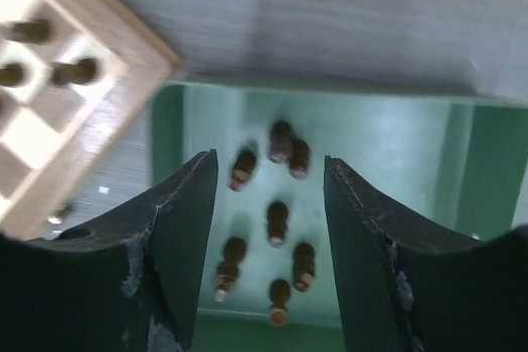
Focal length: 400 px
Relative to the board near (x=50, y=132), is the green tray near (x=448, y=155) on the left or the right in the image? Answer: right
Hey, if I nudge the gripper 0.033 metres forward, are the fingertips going to end up short of the board near (x=50, y=132)? Answer: yep
